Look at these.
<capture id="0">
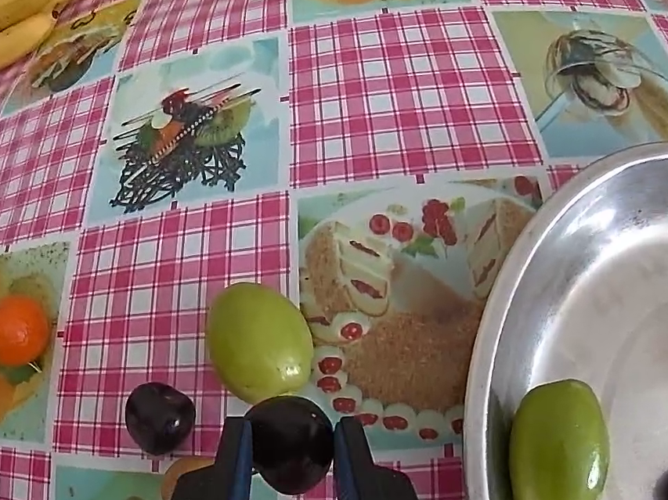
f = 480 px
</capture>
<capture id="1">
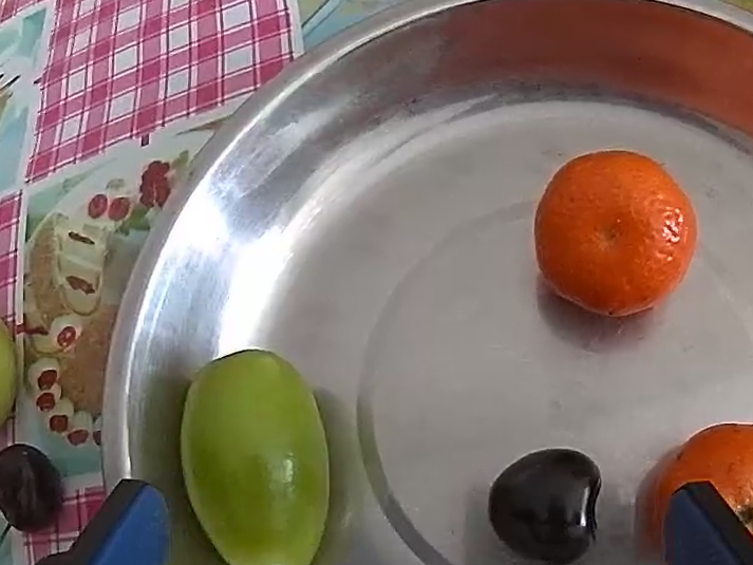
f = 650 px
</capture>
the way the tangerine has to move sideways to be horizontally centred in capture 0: right.
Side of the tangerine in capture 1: right.
